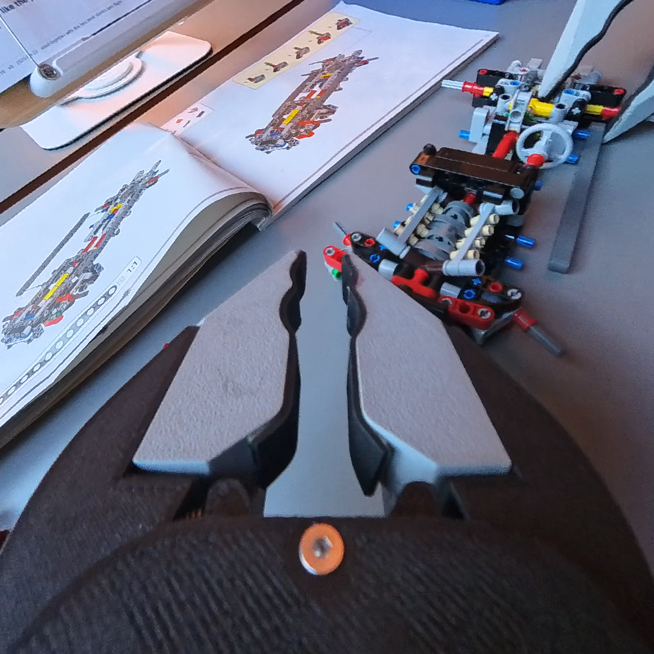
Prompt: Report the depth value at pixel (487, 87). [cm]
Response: Roughly 23.7 cm

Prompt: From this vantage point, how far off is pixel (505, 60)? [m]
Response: Roughly 0.279 m

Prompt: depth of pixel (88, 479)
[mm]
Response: Roughly 64 mm

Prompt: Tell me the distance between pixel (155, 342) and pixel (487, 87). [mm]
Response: Roughly 274 mm

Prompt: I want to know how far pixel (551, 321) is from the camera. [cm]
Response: Roughly 17.6 cm

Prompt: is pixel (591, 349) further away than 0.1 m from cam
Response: Yes

